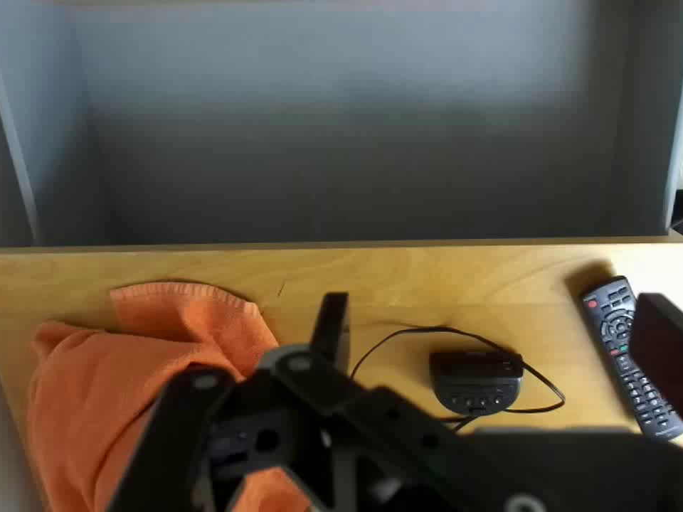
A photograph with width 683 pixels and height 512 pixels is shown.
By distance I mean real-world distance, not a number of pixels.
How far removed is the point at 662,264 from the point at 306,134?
1.534ft

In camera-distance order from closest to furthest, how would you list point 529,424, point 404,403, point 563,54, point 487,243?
point 404,403
point 487,243
point 529,424
point 563,54

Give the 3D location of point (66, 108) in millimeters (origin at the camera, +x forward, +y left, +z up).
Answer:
(684, 340, 184)

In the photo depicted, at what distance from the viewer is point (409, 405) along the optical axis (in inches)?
3.66

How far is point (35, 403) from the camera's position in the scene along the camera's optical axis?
529mm

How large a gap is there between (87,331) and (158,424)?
1.662 feet

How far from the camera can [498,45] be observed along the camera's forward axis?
65.8 centimetres

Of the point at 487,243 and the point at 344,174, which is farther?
the point at 344,174

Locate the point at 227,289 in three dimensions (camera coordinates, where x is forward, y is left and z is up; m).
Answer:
(0.547, 0.116, -0.034)

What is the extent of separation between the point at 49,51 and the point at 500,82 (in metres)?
0.56

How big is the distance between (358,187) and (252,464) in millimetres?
645

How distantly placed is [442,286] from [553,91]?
13.30 inches

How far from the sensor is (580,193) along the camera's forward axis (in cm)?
71.6

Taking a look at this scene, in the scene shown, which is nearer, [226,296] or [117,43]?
[226,296]

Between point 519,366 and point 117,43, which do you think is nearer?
point 519,366

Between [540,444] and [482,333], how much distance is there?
47.1 cm

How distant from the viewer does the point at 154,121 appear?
739mm

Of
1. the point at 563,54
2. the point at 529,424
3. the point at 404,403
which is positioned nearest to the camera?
the point at 404,403

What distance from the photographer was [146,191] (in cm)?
77.7

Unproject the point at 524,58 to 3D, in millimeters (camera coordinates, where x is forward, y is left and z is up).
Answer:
(661, -238, 257)

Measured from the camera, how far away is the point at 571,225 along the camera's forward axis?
0.73m

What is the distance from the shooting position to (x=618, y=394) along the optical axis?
0.56m

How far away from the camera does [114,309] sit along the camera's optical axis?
561 millimetres
